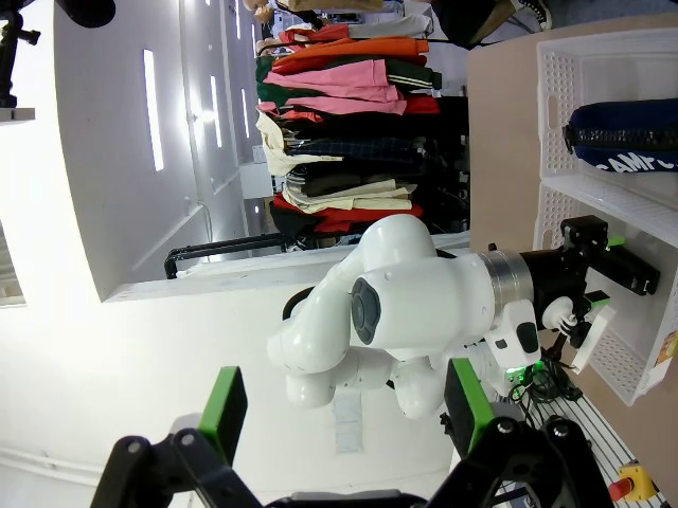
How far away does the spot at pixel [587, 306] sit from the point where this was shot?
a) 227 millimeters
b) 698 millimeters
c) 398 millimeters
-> c
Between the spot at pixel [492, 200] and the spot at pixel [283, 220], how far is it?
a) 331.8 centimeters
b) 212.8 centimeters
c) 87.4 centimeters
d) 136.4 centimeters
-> d
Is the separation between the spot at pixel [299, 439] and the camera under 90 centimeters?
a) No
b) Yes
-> a
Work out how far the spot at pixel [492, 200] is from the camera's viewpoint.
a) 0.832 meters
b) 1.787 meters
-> a
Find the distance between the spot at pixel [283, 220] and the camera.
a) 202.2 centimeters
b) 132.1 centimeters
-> a
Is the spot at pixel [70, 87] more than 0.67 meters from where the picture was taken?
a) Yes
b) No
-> a
